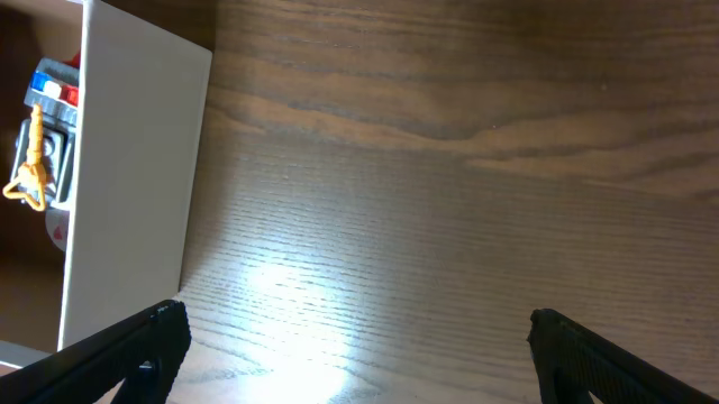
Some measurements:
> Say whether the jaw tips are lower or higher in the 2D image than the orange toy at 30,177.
lower
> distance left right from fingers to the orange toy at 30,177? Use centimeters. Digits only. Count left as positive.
+17.8
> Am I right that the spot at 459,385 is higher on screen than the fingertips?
no
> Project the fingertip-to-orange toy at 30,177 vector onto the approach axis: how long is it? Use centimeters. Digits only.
11.1
